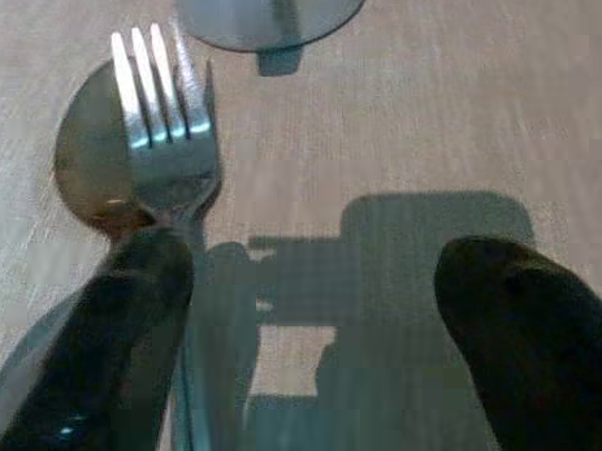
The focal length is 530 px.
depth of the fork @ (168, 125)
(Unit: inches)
around 6.0 in
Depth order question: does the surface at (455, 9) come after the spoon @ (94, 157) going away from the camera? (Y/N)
Y
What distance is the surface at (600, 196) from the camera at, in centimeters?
around 13.7 cm
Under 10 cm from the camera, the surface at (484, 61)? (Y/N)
N
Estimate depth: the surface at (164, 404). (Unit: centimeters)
around 8.7 cm
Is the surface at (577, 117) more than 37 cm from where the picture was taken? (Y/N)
N
